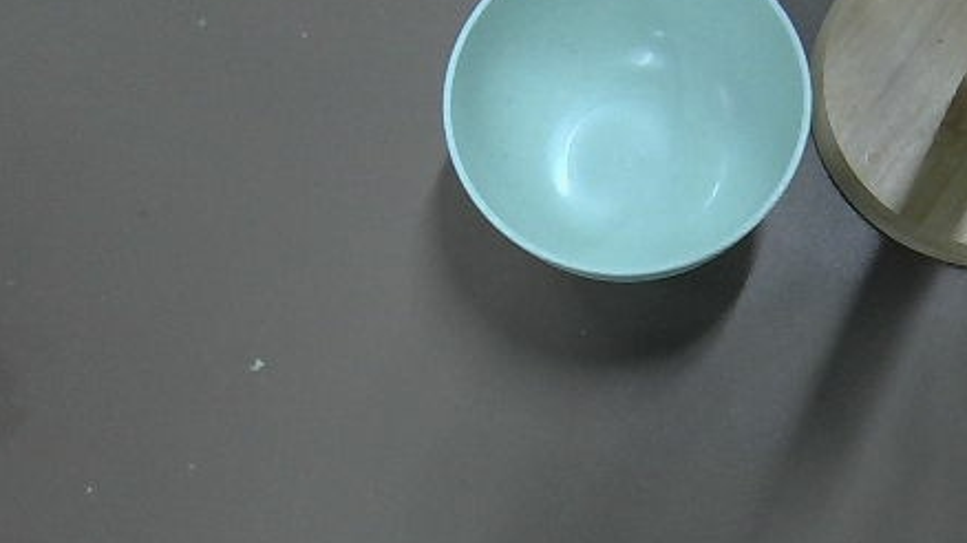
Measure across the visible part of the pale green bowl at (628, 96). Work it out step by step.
Physical size ≈ 13.4 cm
Edge pixels: (444, 105), (809, 105)
Size in pixels = 809 - 444 = 365 px
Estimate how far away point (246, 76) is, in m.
0.442
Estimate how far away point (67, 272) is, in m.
0.431
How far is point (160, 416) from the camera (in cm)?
41.9
